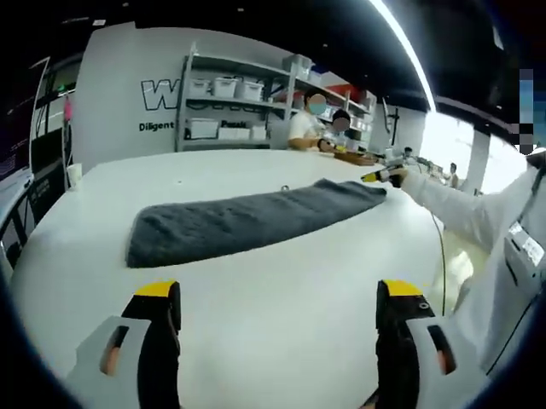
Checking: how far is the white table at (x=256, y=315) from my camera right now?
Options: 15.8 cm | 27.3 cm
15.8 cm
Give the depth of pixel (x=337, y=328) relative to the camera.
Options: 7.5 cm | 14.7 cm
14.7 cm
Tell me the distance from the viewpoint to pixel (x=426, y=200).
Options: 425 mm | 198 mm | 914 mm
425 mm
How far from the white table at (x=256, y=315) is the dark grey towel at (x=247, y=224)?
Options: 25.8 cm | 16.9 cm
16.9 cm
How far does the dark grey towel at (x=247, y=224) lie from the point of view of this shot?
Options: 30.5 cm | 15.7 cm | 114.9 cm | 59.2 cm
30.5 cm
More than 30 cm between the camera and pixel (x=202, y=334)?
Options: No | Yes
No
